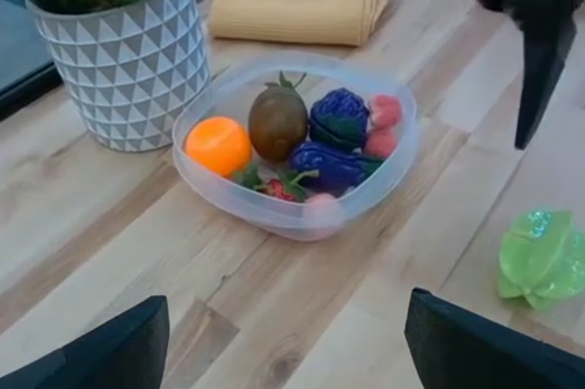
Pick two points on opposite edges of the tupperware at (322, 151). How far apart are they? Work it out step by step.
True span ≈ 17.9 cm
Edge pixels: (187, 107), (402, 178)
Span in pixels = sqrt((402 - 187)^2 + (178 - 107)^2) = 226 px
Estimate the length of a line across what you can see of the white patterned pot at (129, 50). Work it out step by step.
True span ≈ 12.5 cm
Edge pixels: (61, 76), (209, 76)
Span in pixels = 209 - 61 = 148 px
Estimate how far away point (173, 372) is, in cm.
26.5
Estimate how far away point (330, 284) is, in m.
0.291
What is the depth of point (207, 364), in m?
0.266
